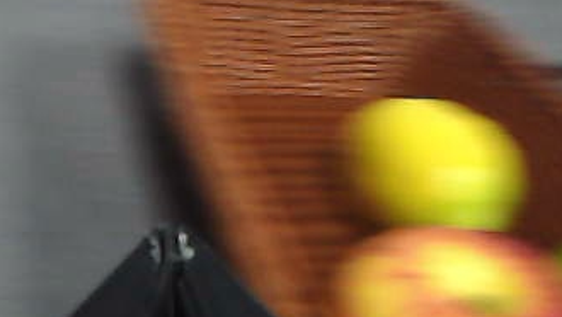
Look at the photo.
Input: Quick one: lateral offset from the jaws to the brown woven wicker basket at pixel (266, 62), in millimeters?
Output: Right by 51 millimeters.
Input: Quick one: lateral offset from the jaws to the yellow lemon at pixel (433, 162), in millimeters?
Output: Right by 99 millimeters.
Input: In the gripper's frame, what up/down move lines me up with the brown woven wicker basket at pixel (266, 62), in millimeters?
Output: Down by 59 millimeters.
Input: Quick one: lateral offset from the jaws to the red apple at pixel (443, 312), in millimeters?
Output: Right by 73 millimeters.
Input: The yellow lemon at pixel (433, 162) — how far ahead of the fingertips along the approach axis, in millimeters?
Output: 164 millimeters.
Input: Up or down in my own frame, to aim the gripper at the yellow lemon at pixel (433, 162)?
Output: Down.
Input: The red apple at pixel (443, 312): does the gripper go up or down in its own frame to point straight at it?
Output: Down.
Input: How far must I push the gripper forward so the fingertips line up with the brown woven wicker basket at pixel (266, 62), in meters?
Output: 0.295 meters.
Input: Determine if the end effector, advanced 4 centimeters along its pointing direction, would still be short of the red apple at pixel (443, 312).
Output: Yes.
